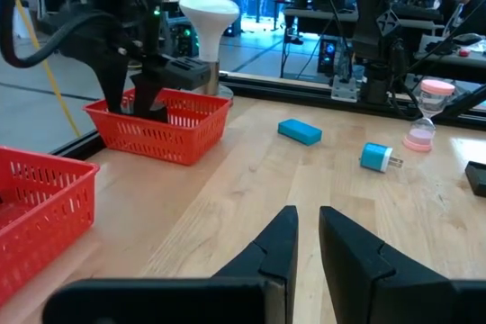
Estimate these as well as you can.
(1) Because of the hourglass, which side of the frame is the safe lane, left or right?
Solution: left
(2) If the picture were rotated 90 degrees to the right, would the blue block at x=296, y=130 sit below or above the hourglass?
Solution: above
